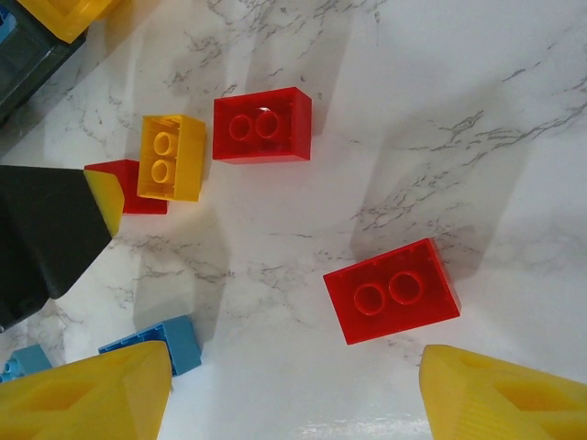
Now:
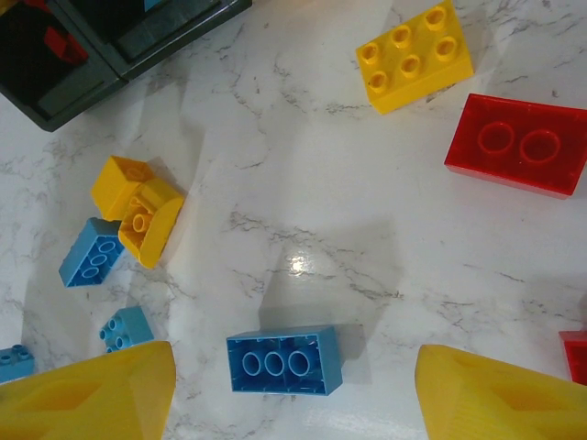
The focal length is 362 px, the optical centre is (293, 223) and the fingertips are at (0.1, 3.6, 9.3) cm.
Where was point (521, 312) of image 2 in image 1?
[315, 262]
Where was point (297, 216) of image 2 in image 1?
[148, 226]
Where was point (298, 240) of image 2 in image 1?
[151, 246]
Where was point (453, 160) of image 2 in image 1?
[219, 155]
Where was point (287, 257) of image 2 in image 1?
[146, 263]
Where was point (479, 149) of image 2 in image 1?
[232, 139]
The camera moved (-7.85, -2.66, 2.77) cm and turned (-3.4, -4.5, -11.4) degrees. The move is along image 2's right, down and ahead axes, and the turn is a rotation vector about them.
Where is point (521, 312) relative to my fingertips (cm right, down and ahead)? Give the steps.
Match in image 1: (315, 262)
Lens distortion: small
Corrected for the turn = (315, 262) rotated by (3.4, 4.5, 11.4) degrees = (337, 247)
Parallax in x = 337 - 521 = -184 px
Pixels from centre = 337 - 293 = 44 px
Depth = (focal length * move right - pixels from centre * move ahead) / parallax = (362 * (-7.85) - 44 * 2.77) / (-184) = (-2841.7 - 121.88) / (-184) = -2963.58 / (-184) = 16.1 cm
Right of the camera: about 10.3 cm
Down from the camera: about 4.0 cm
Offset = (right, down, depth) - fingertips = (10.3, 4.0, 16.1) - (0.1, 3.6, 9.3) = (10.2, 0.4, 6.8) cm
Between the fingers? no
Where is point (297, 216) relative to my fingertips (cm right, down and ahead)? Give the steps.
Match in image 1: (148, 226)
Lens distortion: small
Corrected for the turn = (148, 226) rotated by (3.4, 4.5, 11.4) degrees = (184, 180)
Parallax in x = 184 - 297 = -113 px
Pixels from centre = 184 - 293 = -109 px
Depth = (focal length * move right - pixels from centre * move ahead) / parallax = (362 * (-7.85) - (-109) * 2.77) / (-113) = (-2841.7 - (-301.93)) / (-113) = -2539.77 / (-113) = 22.5 cm
Right of the camera = (x - centre x) * depth / focal length = (297 - 293) * 22.5 / 362 = 0.2 cm
Down from the camera = (y - centre y) * depth / focal length = (216 - 223) * 22.5 / 362 = -0.4 cm
Offset = (right, down, depth) - fingertips = (0.2, -0.4, 22.5) - (0.1, 3.6, 9.3) = (0.1, -4.0, 13.2) cm
Between the fingers? no
